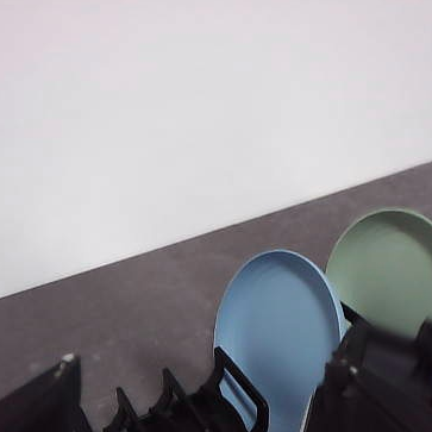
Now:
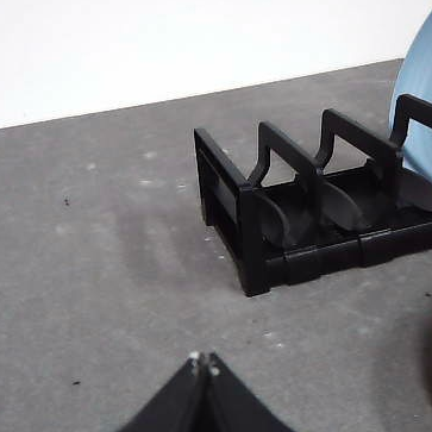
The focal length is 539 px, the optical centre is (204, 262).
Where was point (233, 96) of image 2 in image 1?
[103, 278]
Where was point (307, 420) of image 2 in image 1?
out of view
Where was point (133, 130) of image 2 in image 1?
[19, 330]
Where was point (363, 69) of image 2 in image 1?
[207, 239]
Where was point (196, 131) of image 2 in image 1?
[69, 405]
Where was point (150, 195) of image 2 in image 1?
hidden
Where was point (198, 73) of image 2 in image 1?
[71, 259]
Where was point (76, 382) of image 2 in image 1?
out of view
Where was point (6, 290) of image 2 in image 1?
out of view
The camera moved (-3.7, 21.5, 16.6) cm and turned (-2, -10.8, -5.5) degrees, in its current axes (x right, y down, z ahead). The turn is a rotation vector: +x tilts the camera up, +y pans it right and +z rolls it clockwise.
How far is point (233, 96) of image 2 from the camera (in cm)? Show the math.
In image 1: (103, 278)
Lens distortion: small
Without the rotation = (103, 278) rotated by (2, 10.8, 5.5) degrees = (205, 254)
Shift in y = 254 - 96 = 158 px
Pixels from centre = 254 - 262 = -8 px
Depth = (focal length * move down - pixels from centre * move ahead) / shift = (539 * 21.5 - (-8) * 16.6) / 158 = (11588.5 - (-132.8)) / 158 = 11721.3 / 158 = 74.2 cm
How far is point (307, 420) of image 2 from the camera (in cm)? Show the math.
In image 1: out of view, so can't triangulate
Depth ~ 26.6 cm
